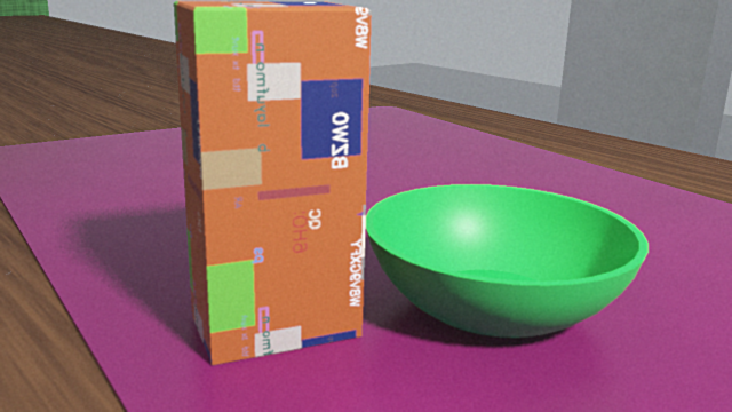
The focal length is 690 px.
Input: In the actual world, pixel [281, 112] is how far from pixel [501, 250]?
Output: 138 mm
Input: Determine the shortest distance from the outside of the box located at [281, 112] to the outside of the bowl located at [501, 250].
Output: 7 mm
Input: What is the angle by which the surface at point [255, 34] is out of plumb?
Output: 0°
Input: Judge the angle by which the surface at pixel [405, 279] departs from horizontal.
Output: 65°
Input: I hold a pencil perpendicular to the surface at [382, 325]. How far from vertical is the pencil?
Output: 0°
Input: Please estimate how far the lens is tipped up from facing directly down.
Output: 71°
